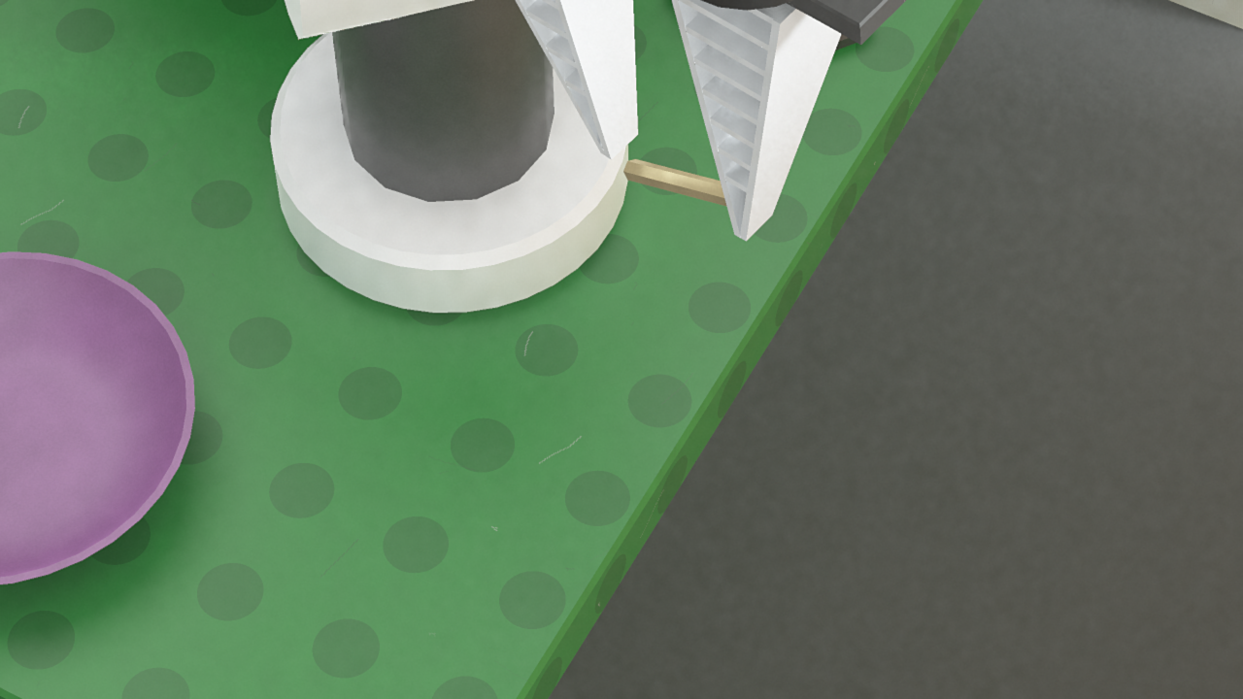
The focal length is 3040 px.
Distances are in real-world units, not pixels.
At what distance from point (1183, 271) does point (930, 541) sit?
26.1 cm

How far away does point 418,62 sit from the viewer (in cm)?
106.0

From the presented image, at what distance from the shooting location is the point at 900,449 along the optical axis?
1845 millimetres

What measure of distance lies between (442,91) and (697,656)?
74.9 centimetres

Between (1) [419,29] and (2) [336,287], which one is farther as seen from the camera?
(2) [336,287]

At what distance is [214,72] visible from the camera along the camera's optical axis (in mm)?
1207

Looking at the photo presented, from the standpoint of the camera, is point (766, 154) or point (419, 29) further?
point (419, 29)

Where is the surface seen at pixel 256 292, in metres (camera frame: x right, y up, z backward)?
(-0.137, 0.021, -1.146)

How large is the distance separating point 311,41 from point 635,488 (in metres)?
0.247

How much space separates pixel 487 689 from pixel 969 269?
92.6 cm

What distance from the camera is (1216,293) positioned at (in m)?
1.910

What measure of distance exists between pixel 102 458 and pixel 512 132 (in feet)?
0.622

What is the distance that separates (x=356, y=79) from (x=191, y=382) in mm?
124

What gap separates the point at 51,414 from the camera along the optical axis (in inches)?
43.72

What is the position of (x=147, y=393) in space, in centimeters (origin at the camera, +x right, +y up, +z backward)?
(-17.3, -1.6, -110.7)

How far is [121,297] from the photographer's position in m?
1.116

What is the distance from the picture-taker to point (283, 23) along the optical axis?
122.1 cm

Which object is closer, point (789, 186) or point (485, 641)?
point (485, 641)

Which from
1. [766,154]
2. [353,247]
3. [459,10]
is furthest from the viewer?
[353,247]

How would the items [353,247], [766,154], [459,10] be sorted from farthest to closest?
1. [353,247]
2. [459,10]
3. [766,154]

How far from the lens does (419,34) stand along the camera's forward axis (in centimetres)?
104.8

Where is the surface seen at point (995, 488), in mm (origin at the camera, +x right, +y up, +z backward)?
(225, -84, -1829)

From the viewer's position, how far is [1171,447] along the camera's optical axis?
184.5 cm
